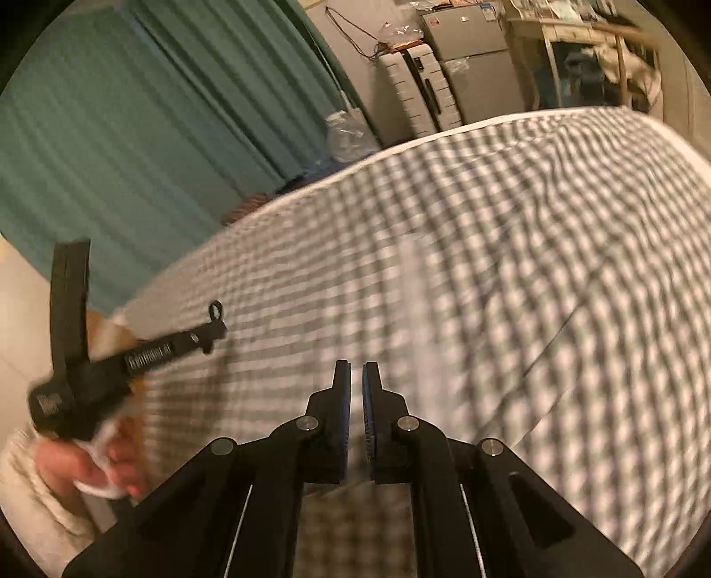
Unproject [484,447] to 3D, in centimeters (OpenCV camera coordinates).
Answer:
(3.6, 4.2, 6.2)

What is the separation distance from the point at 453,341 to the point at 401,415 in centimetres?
10.3

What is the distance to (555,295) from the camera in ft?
0.488

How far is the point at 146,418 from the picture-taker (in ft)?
0.980

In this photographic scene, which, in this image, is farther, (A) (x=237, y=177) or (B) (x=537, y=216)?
(A) (x=237, y=177)

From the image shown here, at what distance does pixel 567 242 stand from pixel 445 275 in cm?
10.5

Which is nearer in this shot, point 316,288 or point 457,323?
point 457,323

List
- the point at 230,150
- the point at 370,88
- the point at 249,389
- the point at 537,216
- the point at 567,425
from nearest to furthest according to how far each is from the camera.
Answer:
the point at 567,425, the point at 537,216, the point at 249,389, the point at 370,88, the point at 230,150

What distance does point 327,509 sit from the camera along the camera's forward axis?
14.3 centimetres

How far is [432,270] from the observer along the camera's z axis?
0.209 meters

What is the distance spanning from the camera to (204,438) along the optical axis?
23.2 centimetres

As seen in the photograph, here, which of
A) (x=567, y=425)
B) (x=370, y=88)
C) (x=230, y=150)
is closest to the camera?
(x=567, y=425)

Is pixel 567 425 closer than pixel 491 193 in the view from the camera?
Yes

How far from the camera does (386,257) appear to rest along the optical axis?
0.777 ft

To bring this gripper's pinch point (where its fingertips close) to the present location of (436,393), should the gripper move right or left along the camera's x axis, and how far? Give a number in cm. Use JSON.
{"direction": "right", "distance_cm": 5.0}

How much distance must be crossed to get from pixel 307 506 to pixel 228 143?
2046mm

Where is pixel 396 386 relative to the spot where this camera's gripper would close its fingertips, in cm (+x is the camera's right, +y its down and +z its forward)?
(2.7, 2.3, 5.0)

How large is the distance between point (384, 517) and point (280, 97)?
2038mm

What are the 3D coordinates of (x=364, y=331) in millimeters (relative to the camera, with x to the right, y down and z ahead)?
(6, 25, 213)

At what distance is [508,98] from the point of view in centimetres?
100.7

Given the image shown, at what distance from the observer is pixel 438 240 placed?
0.215 metres

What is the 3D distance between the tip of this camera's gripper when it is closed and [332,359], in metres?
0.085

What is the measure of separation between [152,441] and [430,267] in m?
0.427

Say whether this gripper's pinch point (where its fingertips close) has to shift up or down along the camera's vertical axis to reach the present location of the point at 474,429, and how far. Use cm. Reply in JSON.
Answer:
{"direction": "down", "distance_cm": 4.1}

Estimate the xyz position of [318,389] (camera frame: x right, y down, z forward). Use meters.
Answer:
(-0.029, 0.070, 0.202)

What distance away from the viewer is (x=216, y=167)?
1.439m

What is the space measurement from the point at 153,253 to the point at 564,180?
1.275 metres
